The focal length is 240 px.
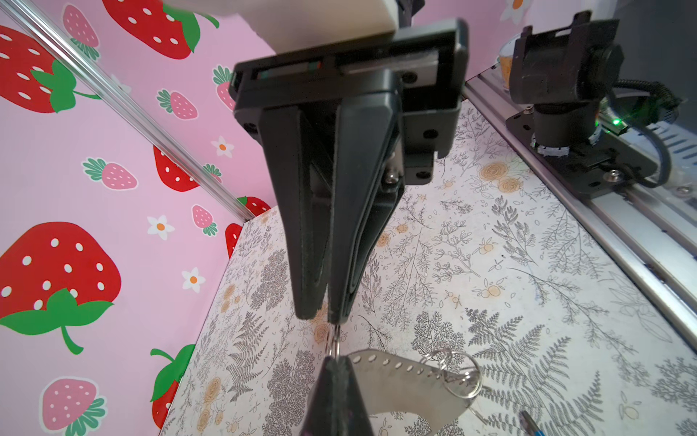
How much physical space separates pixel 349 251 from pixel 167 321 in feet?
2.094

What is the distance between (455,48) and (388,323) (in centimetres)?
30.8

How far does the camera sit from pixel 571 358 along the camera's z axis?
219 millimetres

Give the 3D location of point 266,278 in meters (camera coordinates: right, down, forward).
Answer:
(-0.164, 0.106, 0.557)

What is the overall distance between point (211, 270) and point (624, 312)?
2.560ft

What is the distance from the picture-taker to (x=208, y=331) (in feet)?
1.832

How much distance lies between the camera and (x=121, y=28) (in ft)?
1.722

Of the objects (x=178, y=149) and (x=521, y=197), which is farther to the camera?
(x=178, y=149)

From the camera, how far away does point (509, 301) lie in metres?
0.271

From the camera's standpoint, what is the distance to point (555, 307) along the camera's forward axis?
9.71 inches

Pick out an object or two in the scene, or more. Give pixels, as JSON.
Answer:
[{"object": "keyring strap", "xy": [396, 389]}]

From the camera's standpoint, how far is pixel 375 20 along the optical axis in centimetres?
8.6

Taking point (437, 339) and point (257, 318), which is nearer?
point (437, 339)

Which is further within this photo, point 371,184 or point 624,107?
point 624,107

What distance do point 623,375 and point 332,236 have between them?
0.280 meters

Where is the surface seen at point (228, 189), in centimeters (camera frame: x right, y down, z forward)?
(-36.2, -12.2, 80.7)

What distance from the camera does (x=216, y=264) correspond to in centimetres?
71.6

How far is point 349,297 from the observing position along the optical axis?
0.346ft
